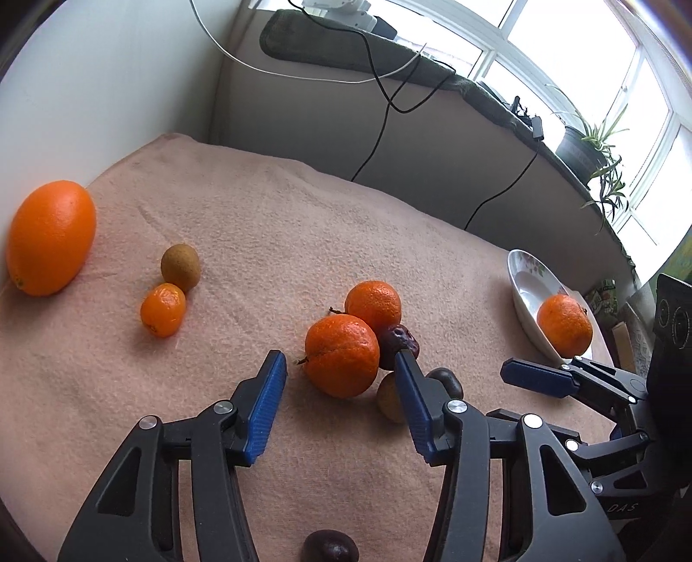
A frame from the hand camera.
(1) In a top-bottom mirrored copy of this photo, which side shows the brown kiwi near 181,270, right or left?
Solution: Left
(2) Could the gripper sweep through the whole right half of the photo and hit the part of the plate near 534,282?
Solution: Yes
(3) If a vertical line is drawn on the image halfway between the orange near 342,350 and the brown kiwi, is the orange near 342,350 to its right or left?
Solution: Right
